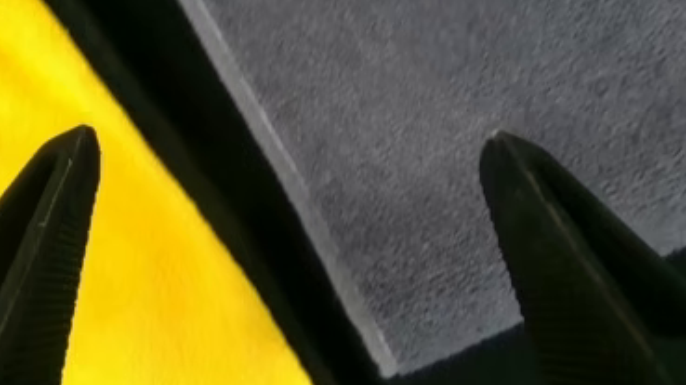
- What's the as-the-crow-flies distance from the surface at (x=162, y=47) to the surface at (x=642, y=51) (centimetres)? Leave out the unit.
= 12.3
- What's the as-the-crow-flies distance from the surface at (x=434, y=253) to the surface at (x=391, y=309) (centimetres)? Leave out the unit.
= 2.0
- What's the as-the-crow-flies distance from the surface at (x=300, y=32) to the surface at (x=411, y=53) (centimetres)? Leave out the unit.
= 2.9
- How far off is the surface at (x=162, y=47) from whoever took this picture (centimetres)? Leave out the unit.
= 16.0
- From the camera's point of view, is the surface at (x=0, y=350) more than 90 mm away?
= no
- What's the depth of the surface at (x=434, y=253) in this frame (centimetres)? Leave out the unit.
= 17.1
